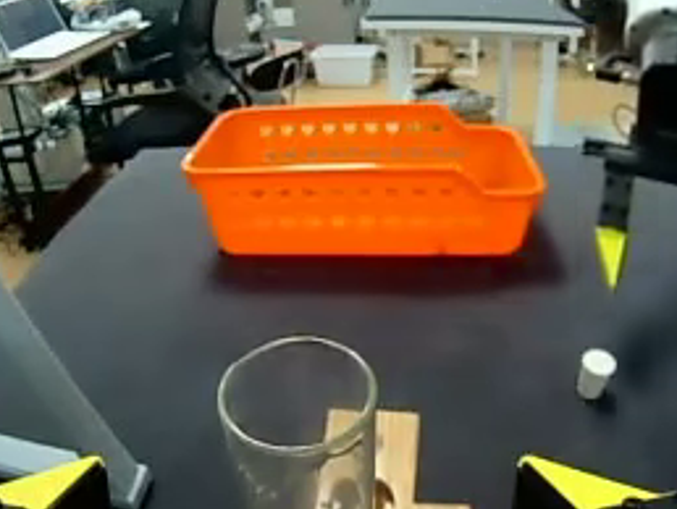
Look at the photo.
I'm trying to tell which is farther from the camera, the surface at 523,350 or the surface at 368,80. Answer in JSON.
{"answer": "surface at 368,80"}
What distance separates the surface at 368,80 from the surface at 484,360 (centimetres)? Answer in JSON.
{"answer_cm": 348}
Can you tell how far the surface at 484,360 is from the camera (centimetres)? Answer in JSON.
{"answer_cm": 36}
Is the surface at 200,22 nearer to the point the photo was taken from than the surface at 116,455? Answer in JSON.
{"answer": false}
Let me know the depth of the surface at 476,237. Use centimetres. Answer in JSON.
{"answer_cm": 45}
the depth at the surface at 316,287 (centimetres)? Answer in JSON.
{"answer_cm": 44}
